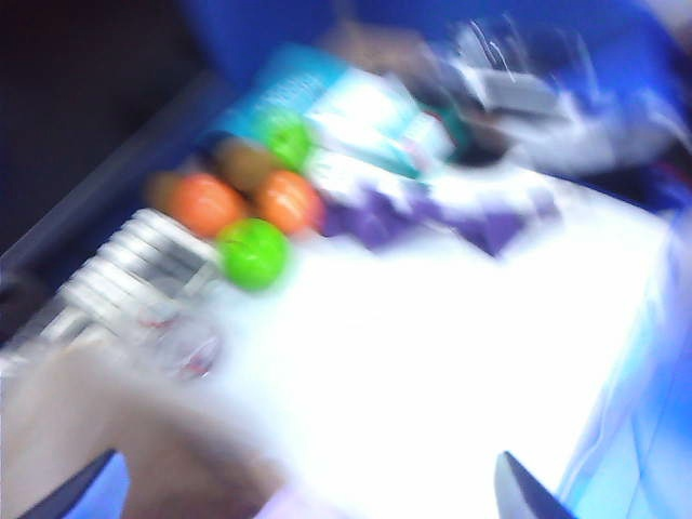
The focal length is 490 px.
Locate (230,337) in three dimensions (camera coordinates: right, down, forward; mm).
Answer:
(-141, 88, 558)

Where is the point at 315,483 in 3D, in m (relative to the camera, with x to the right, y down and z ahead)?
(-0.036, 0.198, 0.437)

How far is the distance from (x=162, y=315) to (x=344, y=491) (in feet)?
0.913

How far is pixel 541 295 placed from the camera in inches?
19.94

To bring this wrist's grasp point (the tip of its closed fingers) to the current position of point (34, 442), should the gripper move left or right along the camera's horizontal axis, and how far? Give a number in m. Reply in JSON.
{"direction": "left", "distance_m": 0.139}

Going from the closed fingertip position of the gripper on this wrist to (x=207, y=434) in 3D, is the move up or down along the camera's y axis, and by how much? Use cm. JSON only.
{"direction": "down", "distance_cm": 5.5}

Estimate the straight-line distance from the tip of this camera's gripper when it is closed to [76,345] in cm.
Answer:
18.5

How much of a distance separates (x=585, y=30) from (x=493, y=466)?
55.7 cm

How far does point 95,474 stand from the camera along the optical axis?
0.085 metres

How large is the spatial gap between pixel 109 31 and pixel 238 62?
0.953ft

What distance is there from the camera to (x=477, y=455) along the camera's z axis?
42.2 centimetres

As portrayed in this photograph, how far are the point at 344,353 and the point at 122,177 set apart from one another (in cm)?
28.6

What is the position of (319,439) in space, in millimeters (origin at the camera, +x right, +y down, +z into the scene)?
(-33, 167, 461)

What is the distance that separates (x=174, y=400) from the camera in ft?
0.810

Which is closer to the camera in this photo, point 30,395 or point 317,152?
point 30,395

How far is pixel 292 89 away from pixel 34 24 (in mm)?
391

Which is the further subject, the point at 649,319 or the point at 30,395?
the point at 649,319

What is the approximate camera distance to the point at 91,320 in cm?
55.4

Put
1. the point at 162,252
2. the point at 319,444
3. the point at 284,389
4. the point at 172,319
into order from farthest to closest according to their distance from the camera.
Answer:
the point at 162,252 → the point at 172,319 → the point at 284,389 → the point at 319,444

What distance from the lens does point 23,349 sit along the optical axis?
0.539m

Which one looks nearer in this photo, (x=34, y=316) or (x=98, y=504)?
(x=98, y=504)

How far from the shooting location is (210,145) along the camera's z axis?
0.634m

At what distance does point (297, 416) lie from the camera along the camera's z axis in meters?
0.480

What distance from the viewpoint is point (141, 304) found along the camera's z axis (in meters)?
0.561

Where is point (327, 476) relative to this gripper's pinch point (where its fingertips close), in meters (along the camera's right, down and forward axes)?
(-0.016, 0.154, 0.343)

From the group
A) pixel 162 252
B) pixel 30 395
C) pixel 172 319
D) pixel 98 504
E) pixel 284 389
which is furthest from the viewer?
pixel 162 252

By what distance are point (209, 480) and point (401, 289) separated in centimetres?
28.5
